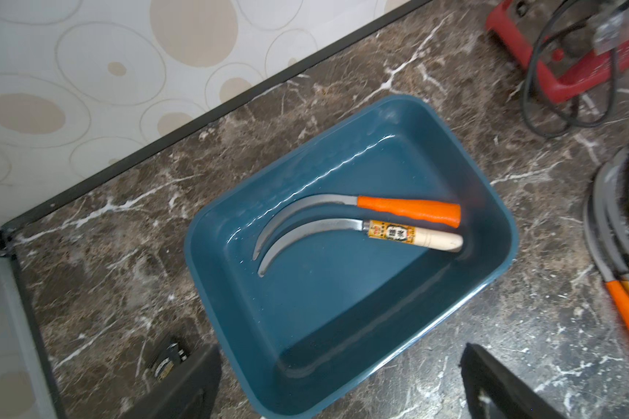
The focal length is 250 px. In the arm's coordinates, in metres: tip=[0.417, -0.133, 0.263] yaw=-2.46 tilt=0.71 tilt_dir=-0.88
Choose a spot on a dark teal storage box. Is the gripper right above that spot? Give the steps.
Dark teal storage box: pixel (336, 321)
Spot straight below the gripper: (344, 304)
Error right in the picture ≈ -0.011 m
Error up in the picture ≈ -0.020 m
Picture right, in the arm's axes = (cos(yaw), sin(yaw)) = (cos(-2.46), sin(-2.46)) = (-0.777, -0.630)
Picture up, in the arm's axes = (-sin(yaw), cos(yaw)) = (0.630, -0.777)
Move = error right × picture right + error up × picture up = -0.011 × (-0.777, -0.630) + (-0.020) × (0.630, -0.777) = (-0.004, 0.022) m
New position = tip + move = (0.417, -0.133) + (-0.004, 0.022) = (0.413, -0.111) m
Distance to move = √((-0.004)² + 0.022²) = 0.022 m
Lined up (within 0.02 m)? 0.022 ≥ 0.02, so no
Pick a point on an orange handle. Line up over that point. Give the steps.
Orange handle: pixel (408, 209)
Spot straight below the gripper: (344, 304)
Error right in the picture ≈ 0.091 m
Error up in the picture ≈ 0.118 m
Picture right, in the arm's axes = (cos(yaw), sin(yaw)) = (cos(-2.46), sin(-2.46)) = (-0.777, -0.630)
Picture up, in the arm's axes = (-sin(yaw), cos(yaw)) = (0.630, -0.777)
Move = error right × picture right + error up × picture up = 0.091 × (-0.777, -0.630) + 0.118 × (0.630, -0.777) = (0.004, -0.149) m
New position = tip + move = (0.417, -0.133) + (0.004, -0.149) = (0.421, -0.282) m
Distance to move = √(0.004² + (-0.149)²) = 0.149 m
Lined up before the move (within 0.02 m)? 0.149 ≥ 0.02, so no
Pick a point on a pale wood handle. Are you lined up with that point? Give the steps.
Pale wood handle: pixel (419, 238)
Spot straight below the gripper: (344, 304)
Error right in the picture ≈ 0.102 m
Error up in the picture ≈ 0.080 m
Picture right, in the arm's axes = (cos(yaw), sin(yaw)) = (cos(-2.46), sin(-2.46)) = (-0.777, -0.630)
Picture up, in the arm's axes = (-sin(yaw), cos(yaw)) = (0.630, -0.777)
Move = error right × picture right + error up × picture up = 0.102 × (-0.777, -0.630) + 0.080 × (0.630, -0.777) = (-0.029, -0.126) m
New position = tip + move = (0.417, -0.133) + (-0.029, -0.126) = (0.388, -0.259) m
Distance to move = √((-0.029)² + (-0.126)²) = 0.129 m
Lined up (within 0.02 m)? 0.129 ≥ 0.02, so no
